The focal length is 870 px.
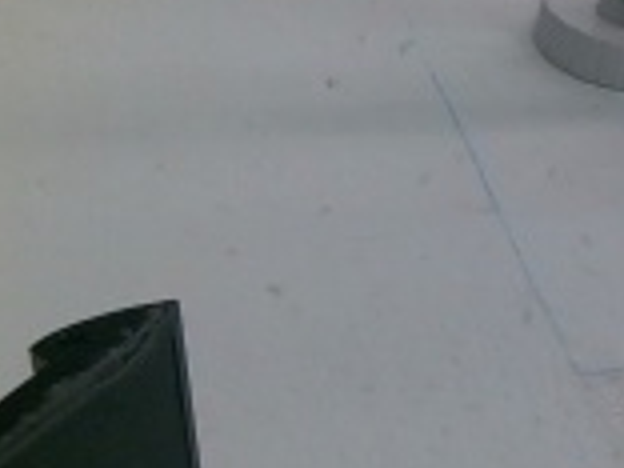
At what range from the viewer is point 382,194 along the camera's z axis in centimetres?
23.8

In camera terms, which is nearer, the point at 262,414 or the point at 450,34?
the point at 262,414

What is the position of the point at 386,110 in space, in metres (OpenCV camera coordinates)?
(0.023, -0.037, 0.267)

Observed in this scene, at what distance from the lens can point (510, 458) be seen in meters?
0.173

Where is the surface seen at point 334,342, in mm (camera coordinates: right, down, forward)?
(5, 24, 199)

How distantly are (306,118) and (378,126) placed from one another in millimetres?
21

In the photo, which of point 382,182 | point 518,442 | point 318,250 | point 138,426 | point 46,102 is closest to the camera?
point 138,426

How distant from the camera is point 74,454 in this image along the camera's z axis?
0.072 meters

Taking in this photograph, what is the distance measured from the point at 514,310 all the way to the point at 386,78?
10.5 cm

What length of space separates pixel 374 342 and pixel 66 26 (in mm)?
162

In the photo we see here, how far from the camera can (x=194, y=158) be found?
0.251m

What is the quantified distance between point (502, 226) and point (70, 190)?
0.110 m

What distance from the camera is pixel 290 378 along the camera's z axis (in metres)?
0.192

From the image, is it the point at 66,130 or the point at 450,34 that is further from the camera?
the point at 450,34

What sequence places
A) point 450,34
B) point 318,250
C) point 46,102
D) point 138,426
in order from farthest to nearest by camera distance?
point 450,34 → point 46,102 → point 318,250 → point 138,426

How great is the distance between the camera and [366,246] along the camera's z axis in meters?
0.223

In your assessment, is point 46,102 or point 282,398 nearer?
point 282,398

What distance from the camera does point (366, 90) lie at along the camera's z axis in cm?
27.5

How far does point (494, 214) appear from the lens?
0.230 m

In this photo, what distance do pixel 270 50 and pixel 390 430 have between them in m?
0.152

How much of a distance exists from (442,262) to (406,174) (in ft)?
0.119

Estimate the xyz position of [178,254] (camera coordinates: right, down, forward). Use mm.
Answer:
(-31, 5, 222)

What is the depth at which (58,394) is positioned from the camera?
7.3 centimetres
